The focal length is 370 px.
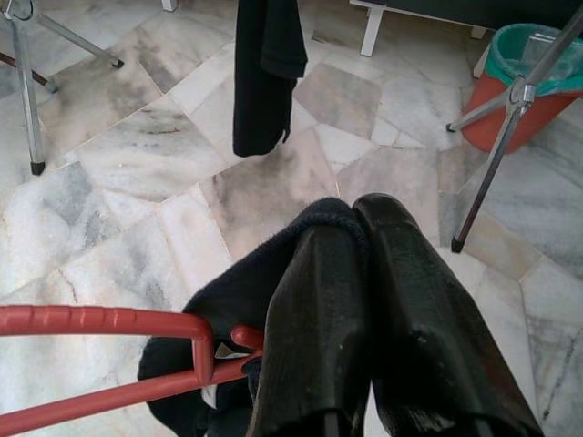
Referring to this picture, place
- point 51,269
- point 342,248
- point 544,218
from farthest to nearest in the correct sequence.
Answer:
point 544,218 → point 51,269 → point 342,248

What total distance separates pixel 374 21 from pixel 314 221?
50.64 inches

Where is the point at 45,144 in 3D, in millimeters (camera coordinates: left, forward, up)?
(677, 1002, 190)

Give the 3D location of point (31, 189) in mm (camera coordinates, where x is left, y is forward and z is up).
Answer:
(663, 929, 60)

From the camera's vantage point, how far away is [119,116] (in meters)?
1.072

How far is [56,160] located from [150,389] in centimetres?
100.5

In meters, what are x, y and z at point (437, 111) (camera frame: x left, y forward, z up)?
(-0.463, 1.169, 0.325)

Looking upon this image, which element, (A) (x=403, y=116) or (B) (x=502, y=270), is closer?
(B) (x=502, y=270)

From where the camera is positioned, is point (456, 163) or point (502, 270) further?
point (456, 163)

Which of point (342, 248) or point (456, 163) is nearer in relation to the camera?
point (342, 248)

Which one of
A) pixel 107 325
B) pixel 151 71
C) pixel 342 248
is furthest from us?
pixel 151 71

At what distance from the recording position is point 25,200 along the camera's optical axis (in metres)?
0.913

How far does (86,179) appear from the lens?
954 millimetres

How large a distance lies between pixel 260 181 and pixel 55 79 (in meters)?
0.743

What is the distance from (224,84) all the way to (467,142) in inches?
30.50

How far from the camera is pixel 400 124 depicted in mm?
1128

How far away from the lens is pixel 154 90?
113.8 centimetres

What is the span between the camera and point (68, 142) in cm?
101.1

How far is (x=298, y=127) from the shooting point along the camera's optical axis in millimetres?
1094

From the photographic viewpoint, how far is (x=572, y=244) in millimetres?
952

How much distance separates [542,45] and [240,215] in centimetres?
80.4

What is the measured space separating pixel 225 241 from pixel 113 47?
836mm

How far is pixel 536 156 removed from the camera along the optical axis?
110.0 centimetres
